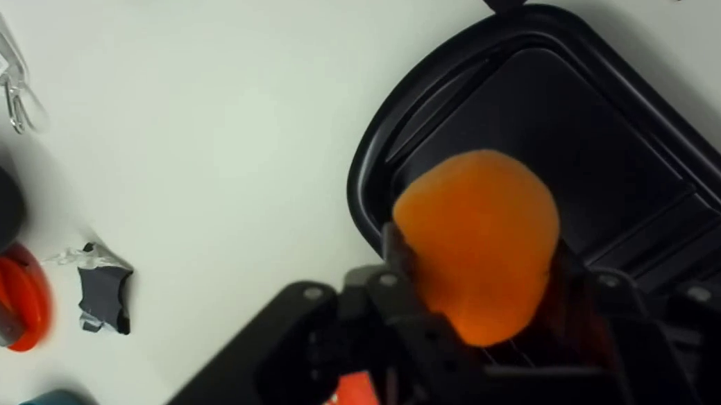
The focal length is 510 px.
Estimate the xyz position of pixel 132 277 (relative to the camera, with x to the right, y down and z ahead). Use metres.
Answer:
(-0.182, 0.060, 0.412)

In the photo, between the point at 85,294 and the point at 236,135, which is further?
the point at 85,294

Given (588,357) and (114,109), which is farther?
(114,109)

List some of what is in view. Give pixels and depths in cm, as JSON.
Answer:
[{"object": "orange plush toy", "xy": [483, 237], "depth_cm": 15.2}, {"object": "black tray", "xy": [570, 113], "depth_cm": 26.0}]

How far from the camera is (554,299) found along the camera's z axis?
0.464 feet

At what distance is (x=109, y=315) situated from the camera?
41.7 centimetres

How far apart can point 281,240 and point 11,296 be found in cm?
29.9

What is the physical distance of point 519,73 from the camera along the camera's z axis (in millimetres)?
263

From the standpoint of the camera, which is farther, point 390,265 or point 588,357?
point 390,265

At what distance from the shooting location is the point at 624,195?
259mm

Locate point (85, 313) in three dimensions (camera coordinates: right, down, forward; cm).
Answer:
(-22.8, 9.2, 43.0)

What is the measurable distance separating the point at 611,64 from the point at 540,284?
13.2cm

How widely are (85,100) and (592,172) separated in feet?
1.23

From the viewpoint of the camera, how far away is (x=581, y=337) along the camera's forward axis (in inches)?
4.71

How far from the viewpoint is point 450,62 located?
0.25 metres

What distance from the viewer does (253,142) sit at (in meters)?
0.35

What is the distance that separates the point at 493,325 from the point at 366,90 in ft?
0.62

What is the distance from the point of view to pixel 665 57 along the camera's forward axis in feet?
0.79
